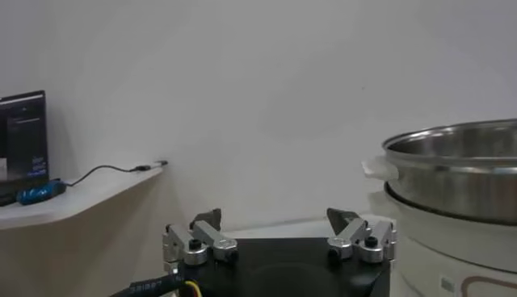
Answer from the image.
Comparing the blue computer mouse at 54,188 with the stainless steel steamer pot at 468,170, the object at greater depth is the blue computer mouse.
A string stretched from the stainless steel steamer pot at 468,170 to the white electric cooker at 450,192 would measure 3.5 cm.
